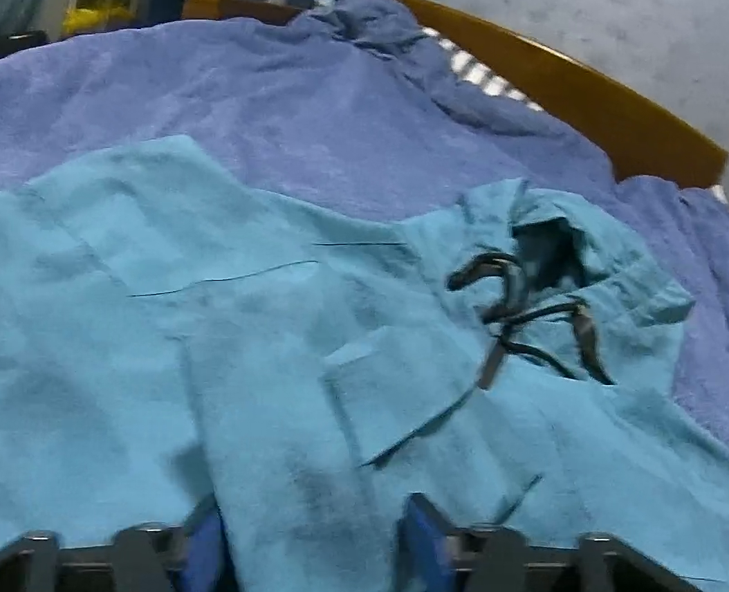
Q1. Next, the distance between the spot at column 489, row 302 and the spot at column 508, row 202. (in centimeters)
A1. 15 cm.

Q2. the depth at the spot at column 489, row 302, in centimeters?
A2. 46 cm.

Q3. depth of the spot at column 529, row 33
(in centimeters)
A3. 186 cm.

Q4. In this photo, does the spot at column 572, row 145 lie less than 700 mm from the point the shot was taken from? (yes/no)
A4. No.

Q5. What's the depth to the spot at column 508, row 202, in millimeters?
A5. 554 mm.

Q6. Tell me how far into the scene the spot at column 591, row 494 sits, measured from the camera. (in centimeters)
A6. 28 cm.

